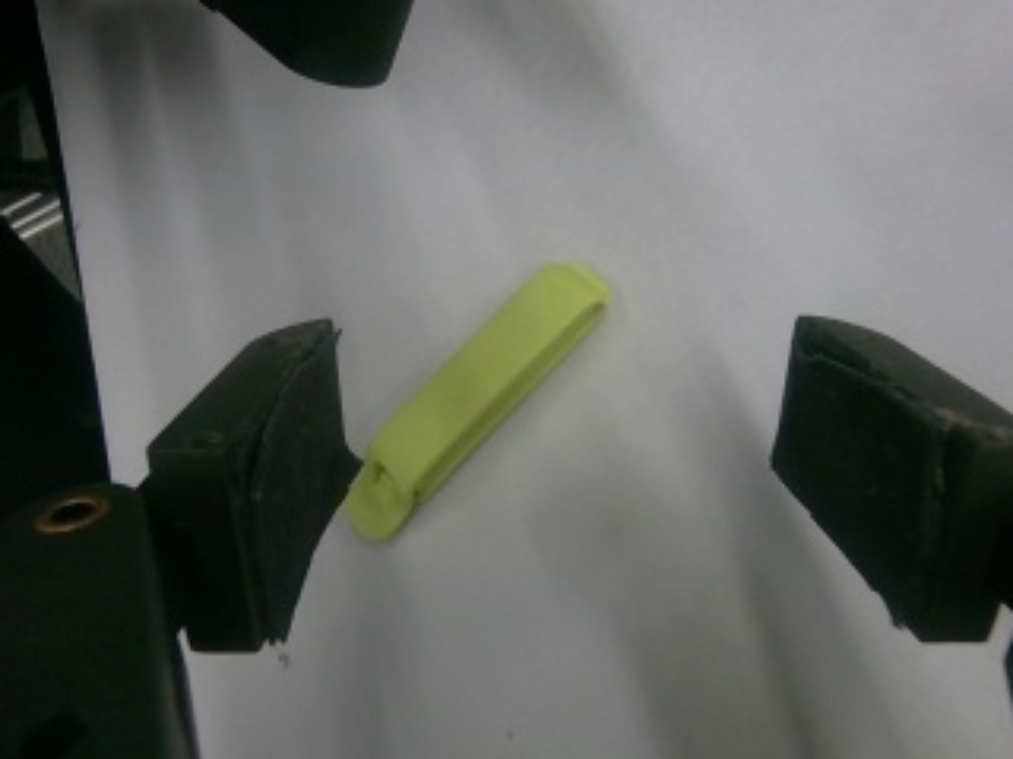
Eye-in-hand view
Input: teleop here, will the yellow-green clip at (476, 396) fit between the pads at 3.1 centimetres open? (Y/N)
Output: Y
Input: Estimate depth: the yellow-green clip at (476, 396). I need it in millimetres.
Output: about 128 millimetres
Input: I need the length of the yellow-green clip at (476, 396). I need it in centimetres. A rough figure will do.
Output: about 7 centimetres
